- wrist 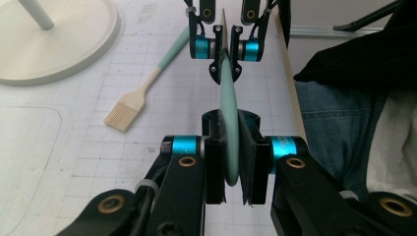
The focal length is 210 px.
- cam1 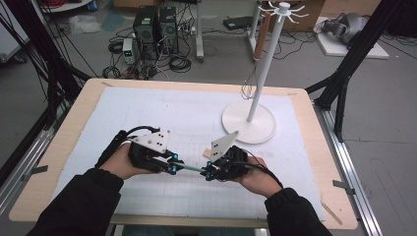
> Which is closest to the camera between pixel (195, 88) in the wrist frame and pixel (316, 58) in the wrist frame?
pixel (195, 88) in the wrist frame
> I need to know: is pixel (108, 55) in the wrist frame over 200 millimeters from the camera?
yes
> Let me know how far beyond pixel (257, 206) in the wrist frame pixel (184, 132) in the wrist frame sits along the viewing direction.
39 millimeters
